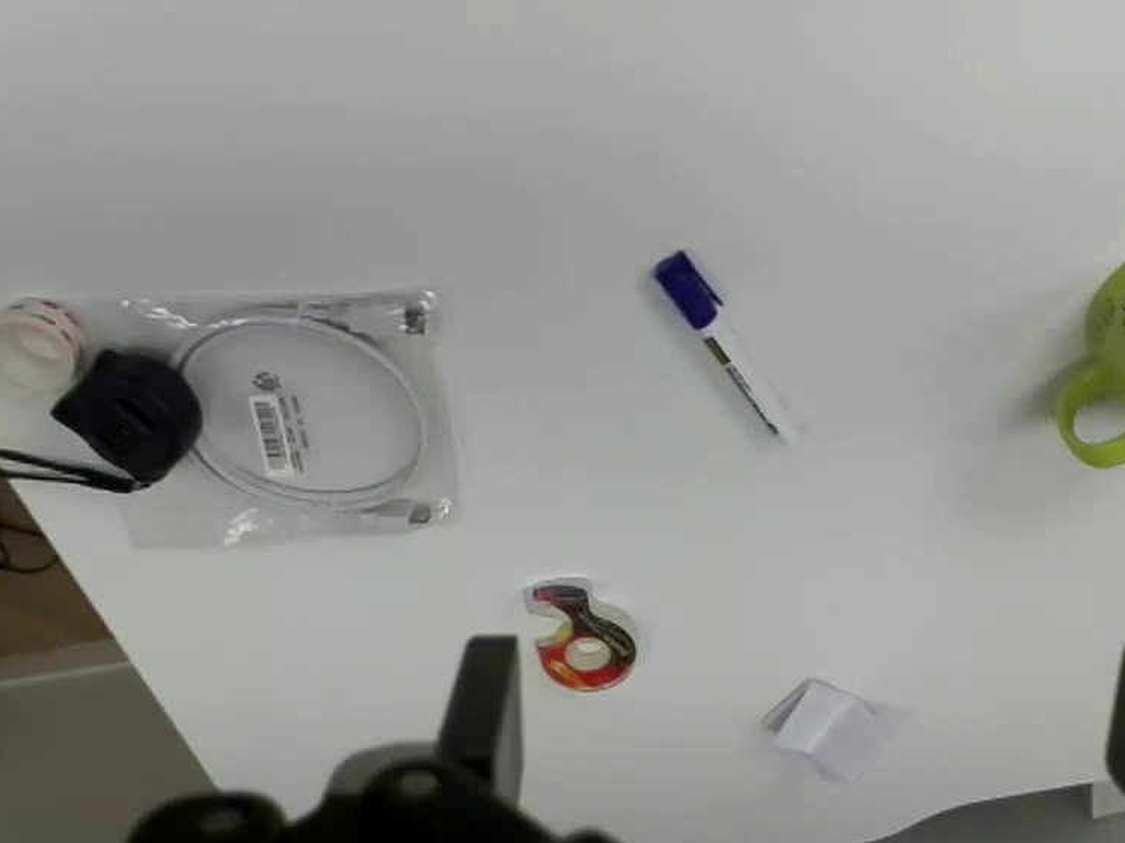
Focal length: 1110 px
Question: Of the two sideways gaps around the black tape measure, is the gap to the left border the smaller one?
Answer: Yes

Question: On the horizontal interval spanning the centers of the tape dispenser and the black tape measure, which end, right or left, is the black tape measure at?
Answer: Left

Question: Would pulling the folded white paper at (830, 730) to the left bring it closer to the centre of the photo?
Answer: Yes

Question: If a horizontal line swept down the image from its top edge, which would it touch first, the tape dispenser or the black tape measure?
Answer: The black tape measure

